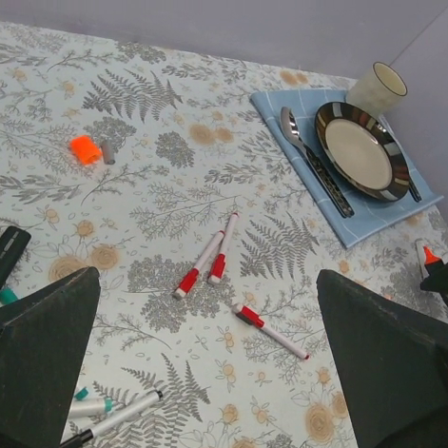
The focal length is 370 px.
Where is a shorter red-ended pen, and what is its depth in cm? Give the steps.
Pixel: (243, 311)
Edges: (234, 305), (306, 359)
Apparent size = sqrt((306 - 234)**2 + (359 - 305)**2) = 90 px
Real size ~ 11.1 cm
Depth = focal length * real size / apparent size = 370 * 11.1 / 90 = 45.6 cm
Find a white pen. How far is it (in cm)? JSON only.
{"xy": [154, 397], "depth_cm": 35.4}
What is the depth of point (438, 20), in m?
0.770
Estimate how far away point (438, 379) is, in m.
0.071
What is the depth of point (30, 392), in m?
0.095
